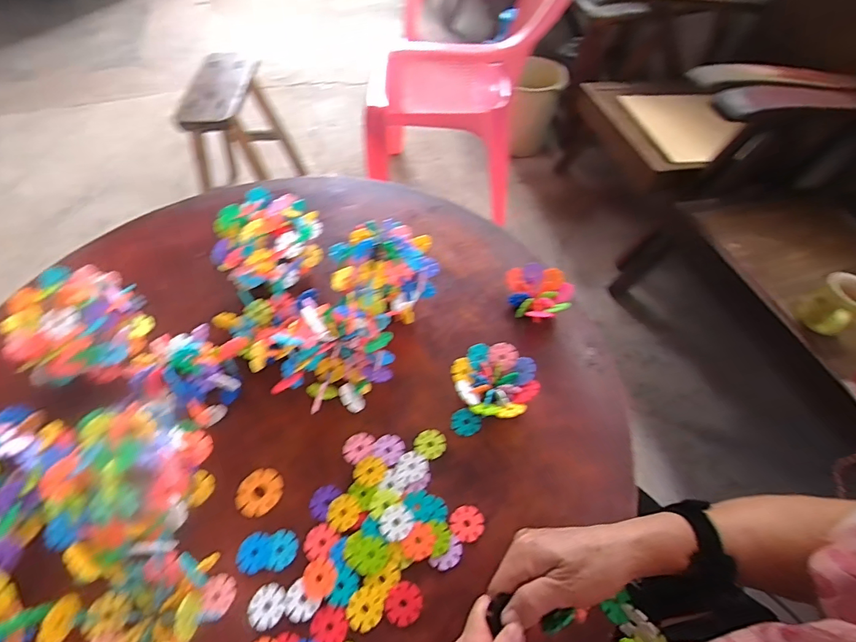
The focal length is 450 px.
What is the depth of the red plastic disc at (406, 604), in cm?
40.7
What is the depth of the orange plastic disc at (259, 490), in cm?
46.6
